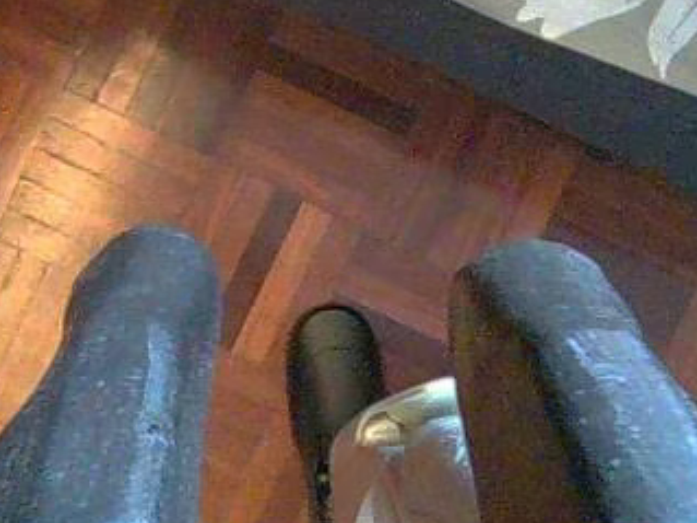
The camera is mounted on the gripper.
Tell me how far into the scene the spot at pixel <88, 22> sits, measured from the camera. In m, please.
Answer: 0.654 meters.
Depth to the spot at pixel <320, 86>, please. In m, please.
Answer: 0.670 meters.
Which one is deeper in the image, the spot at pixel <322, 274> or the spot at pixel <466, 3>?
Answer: The spot at pixel <322, 274>.
